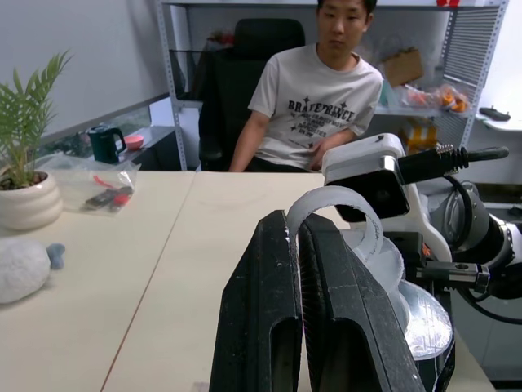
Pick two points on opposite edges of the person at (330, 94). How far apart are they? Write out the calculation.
True span ≈ 43.1 cm
Opposite edges: (262, 73), (375, 109)
Span in the image = √((375 - 262)² + (109 - 73)²) = 119 px
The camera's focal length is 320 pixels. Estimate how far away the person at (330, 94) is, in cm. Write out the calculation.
Depth = focal length · true span / span in the image = 320 · 43.1 / 119 = 115.9 cm
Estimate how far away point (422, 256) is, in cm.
17.6
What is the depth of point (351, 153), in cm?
18.1
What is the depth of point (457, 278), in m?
0.164
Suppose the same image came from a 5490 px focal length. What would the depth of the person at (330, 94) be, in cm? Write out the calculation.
Depth = focal length · true span / span in the image = 5490 · 43.1 / 119 = 1988.4 cm
